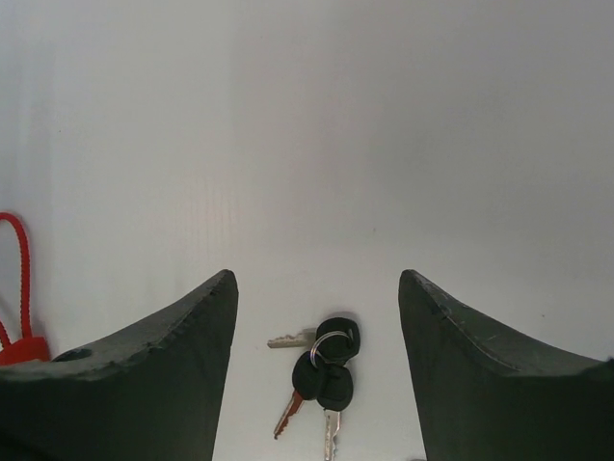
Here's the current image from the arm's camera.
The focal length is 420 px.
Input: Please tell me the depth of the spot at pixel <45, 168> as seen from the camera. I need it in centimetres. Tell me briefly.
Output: It's about 32.6cm away.
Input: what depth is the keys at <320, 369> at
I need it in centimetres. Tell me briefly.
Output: The camera is 21.5cm from the keys at <320, 369>.
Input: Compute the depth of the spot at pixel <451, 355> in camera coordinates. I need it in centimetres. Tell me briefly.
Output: It's roughly 8.8cm from the lens.
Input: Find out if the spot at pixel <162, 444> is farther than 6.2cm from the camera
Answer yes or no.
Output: yes
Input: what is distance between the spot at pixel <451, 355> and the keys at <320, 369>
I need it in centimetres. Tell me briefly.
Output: I get 13.7cm.
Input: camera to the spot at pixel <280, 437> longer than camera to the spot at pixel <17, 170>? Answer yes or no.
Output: no
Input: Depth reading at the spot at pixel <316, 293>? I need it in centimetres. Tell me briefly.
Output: It's roughly 23.4cm from the lens.
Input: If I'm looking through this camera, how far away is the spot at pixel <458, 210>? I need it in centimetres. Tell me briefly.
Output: Roughly 21.4cm from the viewpoint.
